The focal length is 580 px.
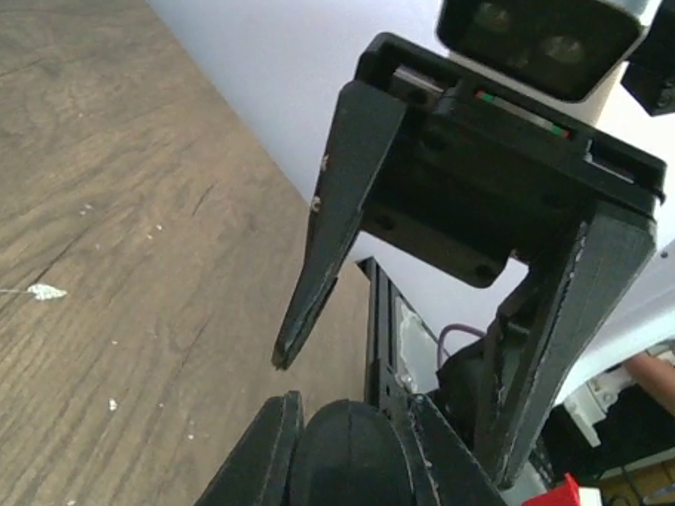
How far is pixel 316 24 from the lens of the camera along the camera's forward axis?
2.238 feet

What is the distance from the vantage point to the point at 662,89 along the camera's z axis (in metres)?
0.228

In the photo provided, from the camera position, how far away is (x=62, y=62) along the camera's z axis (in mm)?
439

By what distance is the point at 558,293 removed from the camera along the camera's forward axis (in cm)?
15.2

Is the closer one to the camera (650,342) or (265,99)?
(650,342)

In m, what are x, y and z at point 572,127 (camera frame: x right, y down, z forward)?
(0.070, -0.037, 0.170)

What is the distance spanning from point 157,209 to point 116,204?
0.043 meters

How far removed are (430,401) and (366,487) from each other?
0.080ft

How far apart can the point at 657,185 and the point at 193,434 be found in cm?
29.4

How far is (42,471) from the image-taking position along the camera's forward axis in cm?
26.8

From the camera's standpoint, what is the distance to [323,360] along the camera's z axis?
552mm

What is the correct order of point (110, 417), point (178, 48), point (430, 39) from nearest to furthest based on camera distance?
point (110, 417) < point (178, 48) < point (430, 39)

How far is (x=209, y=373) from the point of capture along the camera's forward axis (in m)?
0.402

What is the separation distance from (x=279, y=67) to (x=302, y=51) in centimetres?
3.6

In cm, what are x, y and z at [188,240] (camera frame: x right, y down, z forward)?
(-11.8, -1.0, 46.3)

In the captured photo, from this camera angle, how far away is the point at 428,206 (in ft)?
0.658

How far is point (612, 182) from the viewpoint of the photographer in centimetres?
16.3

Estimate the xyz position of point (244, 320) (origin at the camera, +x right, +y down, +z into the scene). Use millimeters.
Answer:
(-75, 54, 473)

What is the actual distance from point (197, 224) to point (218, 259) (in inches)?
1.36

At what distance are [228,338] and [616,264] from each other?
334 mm

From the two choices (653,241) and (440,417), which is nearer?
(440,417)

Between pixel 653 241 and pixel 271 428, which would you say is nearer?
pixel 271 428

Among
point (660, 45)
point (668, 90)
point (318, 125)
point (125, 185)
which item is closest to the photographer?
point (660, 45)
